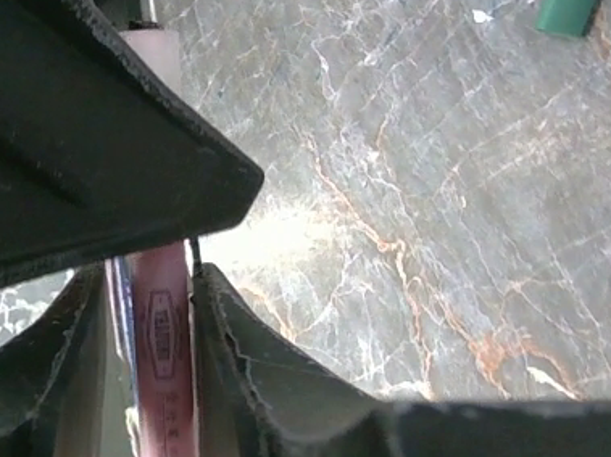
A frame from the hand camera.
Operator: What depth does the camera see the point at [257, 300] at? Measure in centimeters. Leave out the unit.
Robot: 30.5
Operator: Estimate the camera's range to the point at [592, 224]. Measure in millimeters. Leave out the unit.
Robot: 211
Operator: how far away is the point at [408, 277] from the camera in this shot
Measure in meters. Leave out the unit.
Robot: 0.252
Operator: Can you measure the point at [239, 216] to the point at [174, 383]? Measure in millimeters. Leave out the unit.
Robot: 34
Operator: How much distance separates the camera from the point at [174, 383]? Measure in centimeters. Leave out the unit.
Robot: 12.7
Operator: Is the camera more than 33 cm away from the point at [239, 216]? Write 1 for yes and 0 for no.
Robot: 0
